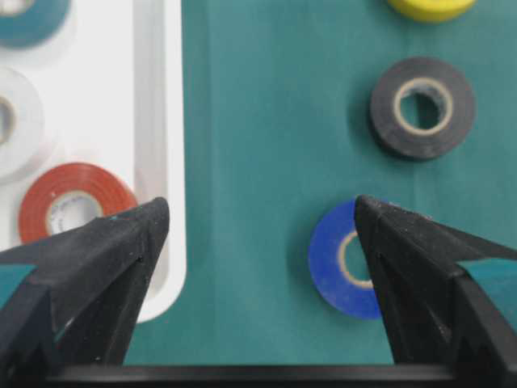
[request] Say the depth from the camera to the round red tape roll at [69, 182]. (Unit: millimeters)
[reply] 327 millimeters
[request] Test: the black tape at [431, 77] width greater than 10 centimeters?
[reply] no
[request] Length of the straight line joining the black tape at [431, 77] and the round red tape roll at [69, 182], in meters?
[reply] 0.242 meters
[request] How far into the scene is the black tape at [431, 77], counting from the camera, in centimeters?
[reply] 33.0 centimeters
